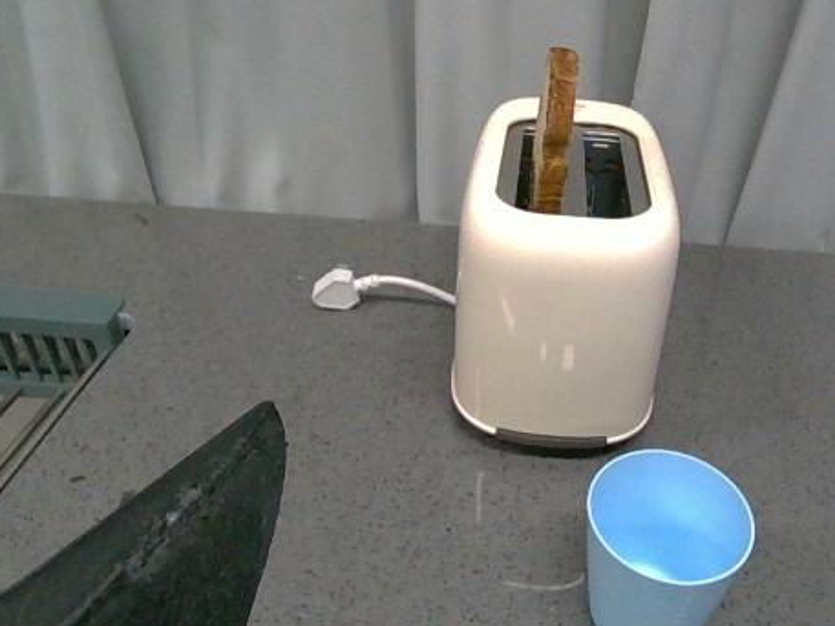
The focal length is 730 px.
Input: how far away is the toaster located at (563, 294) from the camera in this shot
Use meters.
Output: approx. 0.409 meters
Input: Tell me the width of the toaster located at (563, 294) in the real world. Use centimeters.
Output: approx. 12.4 centimeters
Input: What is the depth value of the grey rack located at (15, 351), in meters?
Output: approx. 0.591 meters
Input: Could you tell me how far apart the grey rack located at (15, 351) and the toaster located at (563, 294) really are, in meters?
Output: approx. 0.475 meters
